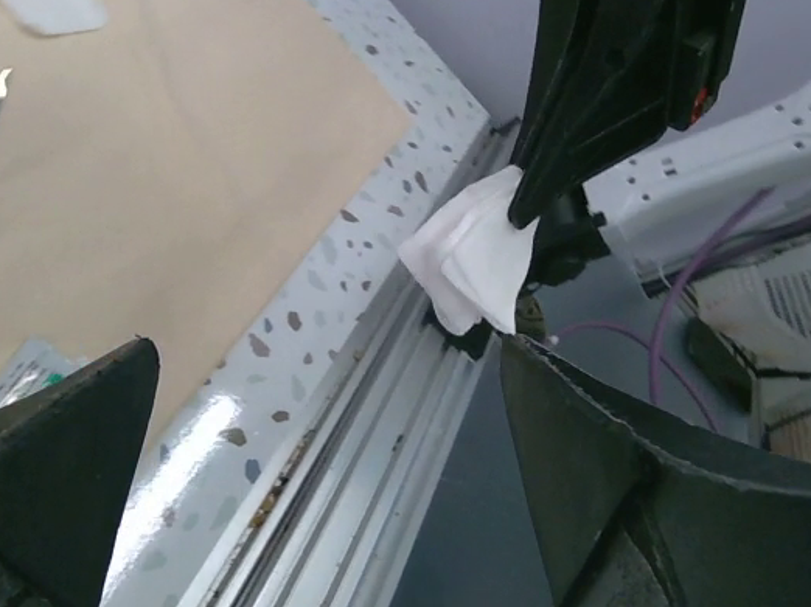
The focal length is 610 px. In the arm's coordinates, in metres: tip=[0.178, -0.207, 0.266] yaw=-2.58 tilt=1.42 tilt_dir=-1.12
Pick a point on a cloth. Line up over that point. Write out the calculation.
Cloth: at (468, 256)
Where the gripper would land: (68, 485)
Gap right in the image ~ 0.091 m
Gap up in the image ~ 0.071 m
Image right, in the arm's axes = (cos(yaw), sin(yaw)) = (cos(-2.58), sin(-2.58)) = (-0.846, -0.533)
Image up, in the arm's axes = (-sin(yaw), cos(yaw)) = (0.533, -0.846)
Move = gap right * image right + gap up * image up = 0.091 * (-0.846, -0.533) + 0.071 * (0.533, -0.846) = (-0.039, -0.109) m
Goal = tip + move = (0.178, -0.207) + (-0.039, -0.109) = (0.139, -0.316) m
Length of the move = sqrt((-0.039)**2 + (-0.109)**2) = 0.116 m
Lined up before the move (within 0.02 m)? 0.116 >= 0.02, so no
